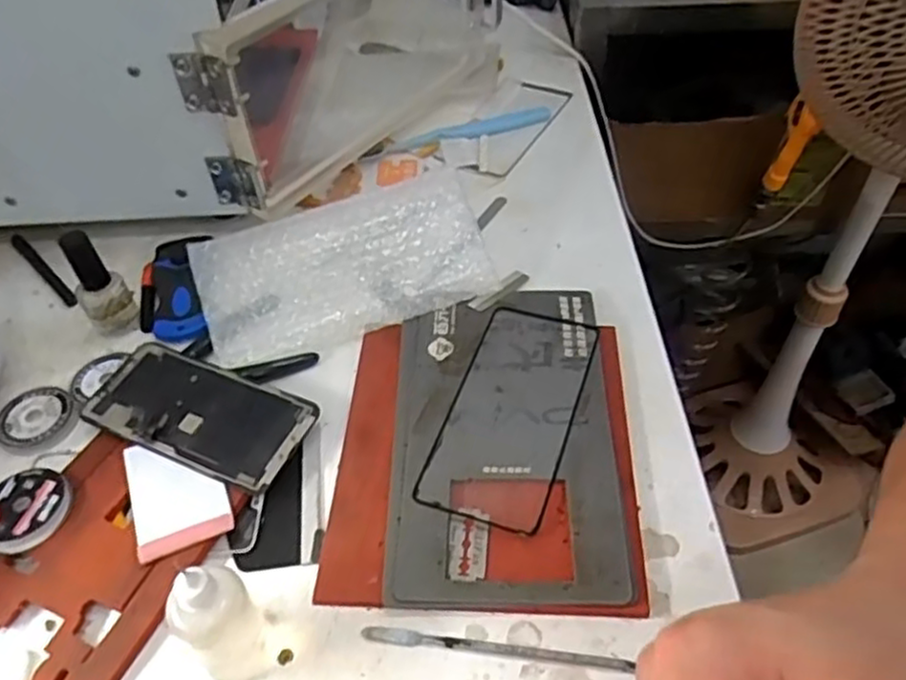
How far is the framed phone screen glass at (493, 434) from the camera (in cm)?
44.6
